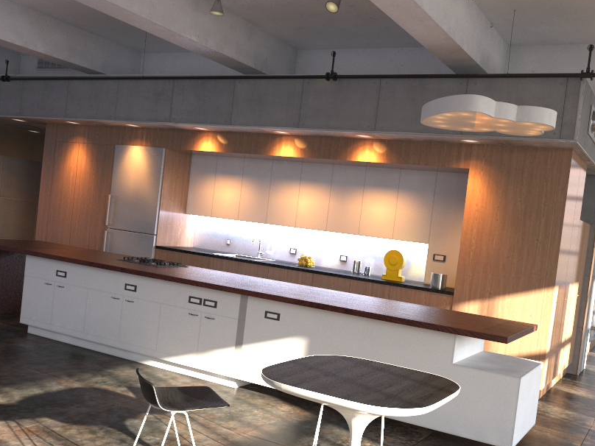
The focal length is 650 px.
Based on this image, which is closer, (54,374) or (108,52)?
(54,374)

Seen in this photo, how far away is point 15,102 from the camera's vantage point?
1050cm

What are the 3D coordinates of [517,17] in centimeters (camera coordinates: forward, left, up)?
(662, -225, 211)

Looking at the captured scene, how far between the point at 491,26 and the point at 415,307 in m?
3.21

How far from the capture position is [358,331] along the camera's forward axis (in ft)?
17.9

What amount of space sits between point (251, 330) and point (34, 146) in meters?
7.91

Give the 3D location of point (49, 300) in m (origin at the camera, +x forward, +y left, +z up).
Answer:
(7.45, 2.74, -0.87)

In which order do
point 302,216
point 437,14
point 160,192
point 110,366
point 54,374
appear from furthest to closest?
point 160,192
point 302,216
point 110,366
point 54,374
point 437,14

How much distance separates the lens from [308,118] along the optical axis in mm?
7735

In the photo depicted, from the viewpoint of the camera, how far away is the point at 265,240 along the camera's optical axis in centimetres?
949

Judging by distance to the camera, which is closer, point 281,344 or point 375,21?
point 281,344

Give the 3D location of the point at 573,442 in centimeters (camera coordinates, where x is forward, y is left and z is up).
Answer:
(541, -239, -190)

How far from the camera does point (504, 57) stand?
7538 millimetres

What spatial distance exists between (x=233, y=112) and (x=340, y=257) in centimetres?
236

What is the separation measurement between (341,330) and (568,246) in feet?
10.2

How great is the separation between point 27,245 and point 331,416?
4608mm

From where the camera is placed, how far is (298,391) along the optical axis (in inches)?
106

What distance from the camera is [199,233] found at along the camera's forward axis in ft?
33.2

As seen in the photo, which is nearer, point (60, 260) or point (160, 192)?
point (60, 260)

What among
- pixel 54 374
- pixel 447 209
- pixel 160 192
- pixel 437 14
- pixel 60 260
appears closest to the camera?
pixel 437 14

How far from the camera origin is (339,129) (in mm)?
7506

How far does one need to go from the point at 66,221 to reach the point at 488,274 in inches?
264

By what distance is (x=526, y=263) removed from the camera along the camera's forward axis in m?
6.78
